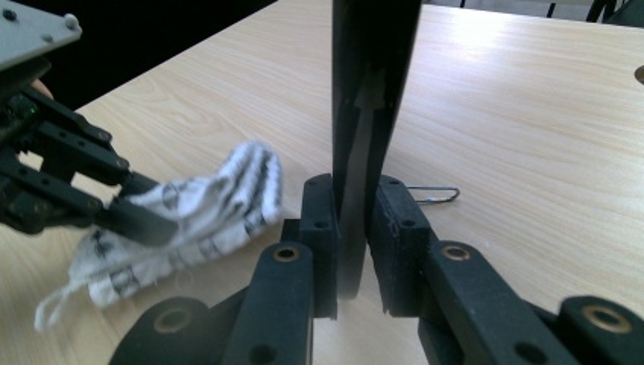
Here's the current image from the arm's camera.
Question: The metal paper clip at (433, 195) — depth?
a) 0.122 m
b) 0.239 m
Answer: b)

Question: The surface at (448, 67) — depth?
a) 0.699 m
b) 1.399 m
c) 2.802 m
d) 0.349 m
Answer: d)

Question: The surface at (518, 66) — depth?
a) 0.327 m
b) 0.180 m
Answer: a)

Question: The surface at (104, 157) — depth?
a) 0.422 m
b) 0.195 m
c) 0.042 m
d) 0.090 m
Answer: b)

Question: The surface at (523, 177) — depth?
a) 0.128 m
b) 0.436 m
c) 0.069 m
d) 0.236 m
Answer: d)

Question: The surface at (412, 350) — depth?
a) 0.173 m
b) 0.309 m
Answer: a)

